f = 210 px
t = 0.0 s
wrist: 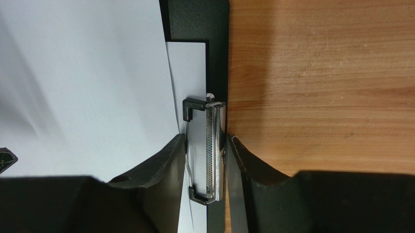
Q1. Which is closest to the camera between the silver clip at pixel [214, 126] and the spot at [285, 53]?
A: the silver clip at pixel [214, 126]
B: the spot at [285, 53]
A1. B: the spot at [285, 53]

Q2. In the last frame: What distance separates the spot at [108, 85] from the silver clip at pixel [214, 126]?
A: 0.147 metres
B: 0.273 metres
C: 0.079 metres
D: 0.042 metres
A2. C: 0.079 metres

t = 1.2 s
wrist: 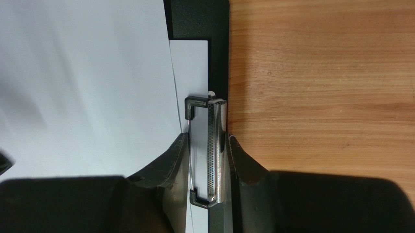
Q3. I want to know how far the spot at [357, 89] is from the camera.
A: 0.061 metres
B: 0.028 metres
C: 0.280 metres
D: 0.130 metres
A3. D: 0.130 metres

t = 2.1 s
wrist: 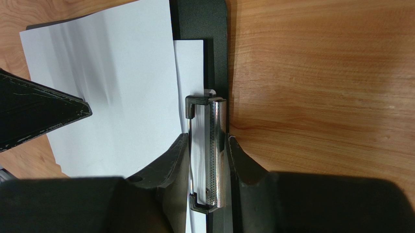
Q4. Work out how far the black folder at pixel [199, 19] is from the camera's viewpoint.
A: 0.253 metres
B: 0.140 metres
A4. B: 0.140 metres

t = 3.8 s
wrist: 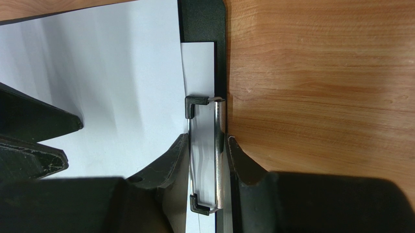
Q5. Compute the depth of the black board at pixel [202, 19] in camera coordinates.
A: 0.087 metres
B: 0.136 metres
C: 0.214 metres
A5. B: 0.136 metres

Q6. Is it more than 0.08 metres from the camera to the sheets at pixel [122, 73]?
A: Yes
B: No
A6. A: Yes

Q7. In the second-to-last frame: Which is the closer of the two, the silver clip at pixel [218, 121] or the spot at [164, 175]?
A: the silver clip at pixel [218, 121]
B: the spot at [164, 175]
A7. B: the spot at [164, 175]

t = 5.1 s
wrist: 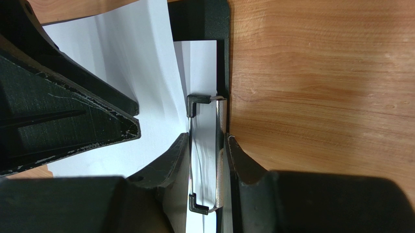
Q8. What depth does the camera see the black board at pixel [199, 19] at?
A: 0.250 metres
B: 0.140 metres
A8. B: 0.140 metres

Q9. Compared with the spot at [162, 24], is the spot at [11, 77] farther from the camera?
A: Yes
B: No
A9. B: No

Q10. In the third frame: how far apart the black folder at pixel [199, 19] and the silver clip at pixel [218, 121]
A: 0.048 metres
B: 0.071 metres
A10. B: 0.071 metres

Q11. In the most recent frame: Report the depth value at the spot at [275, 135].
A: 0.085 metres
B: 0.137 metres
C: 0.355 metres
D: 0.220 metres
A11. B: 0.137 metres

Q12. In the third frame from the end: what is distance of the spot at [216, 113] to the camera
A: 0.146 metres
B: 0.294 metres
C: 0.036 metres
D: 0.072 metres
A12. A: 0.146 metres

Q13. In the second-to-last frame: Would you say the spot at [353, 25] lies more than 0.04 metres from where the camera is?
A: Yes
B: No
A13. A: Yes

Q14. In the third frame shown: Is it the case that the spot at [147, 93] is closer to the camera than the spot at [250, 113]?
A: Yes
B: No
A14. B: No

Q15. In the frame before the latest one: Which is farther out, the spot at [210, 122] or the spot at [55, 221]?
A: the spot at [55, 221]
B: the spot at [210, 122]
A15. B: the spot at [210, 122]

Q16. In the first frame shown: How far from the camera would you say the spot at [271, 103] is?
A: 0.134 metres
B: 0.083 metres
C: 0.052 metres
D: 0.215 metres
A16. A: 0.134 metres

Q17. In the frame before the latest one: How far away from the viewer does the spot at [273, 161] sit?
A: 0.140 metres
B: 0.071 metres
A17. A: 0.140 metres

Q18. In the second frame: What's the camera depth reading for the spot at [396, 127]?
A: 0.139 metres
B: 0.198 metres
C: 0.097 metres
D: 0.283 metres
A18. A: 0.139 metres

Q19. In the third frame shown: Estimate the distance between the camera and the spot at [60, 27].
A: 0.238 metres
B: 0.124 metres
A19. A: 0.238 metres

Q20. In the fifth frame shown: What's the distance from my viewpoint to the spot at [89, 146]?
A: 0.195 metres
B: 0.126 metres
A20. B: 0.126 metres

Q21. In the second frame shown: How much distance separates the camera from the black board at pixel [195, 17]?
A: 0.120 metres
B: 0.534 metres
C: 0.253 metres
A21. A: 0.120 metres

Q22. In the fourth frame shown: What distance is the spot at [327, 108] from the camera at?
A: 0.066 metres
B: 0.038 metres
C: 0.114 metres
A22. C: 0.114 metres

